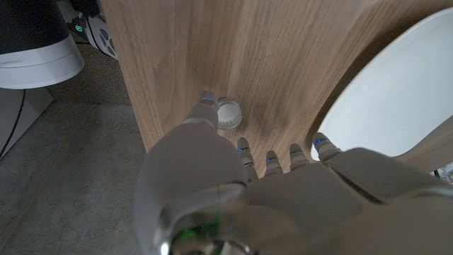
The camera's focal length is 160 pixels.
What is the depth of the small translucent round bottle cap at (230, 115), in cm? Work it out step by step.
Actual span: about 3.8 cm
Opposite edges: (230, 99), (230, 129)
Span in the image = 129 - 99 = 30 px
Depth = focal length * actual span / span in the image = 160 * 3.8 / 30 = 20.3 cm
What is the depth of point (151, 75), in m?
0.16
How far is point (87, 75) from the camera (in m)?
0.92
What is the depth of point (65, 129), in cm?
93.0
